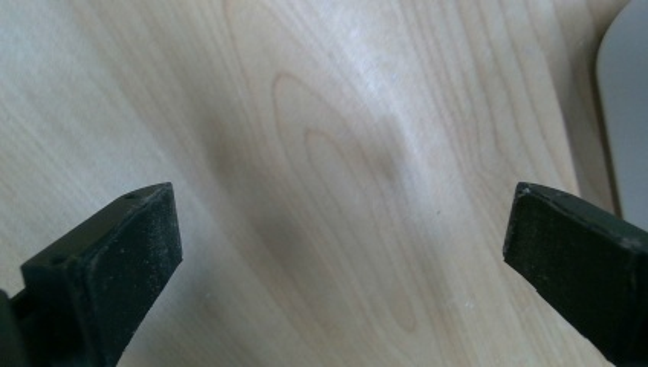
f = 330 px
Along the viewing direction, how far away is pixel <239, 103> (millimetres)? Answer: Approx. 111 mm
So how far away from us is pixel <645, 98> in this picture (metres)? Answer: Approx. 0.121 m
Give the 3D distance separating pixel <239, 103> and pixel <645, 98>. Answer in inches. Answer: Approx. 5.8 in
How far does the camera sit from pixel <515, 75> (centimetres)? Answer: Approx. 12.4 cm
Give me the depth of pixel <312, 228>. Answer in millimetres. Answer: Approx. 128 mm
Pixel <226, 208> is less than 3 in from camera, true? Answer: No
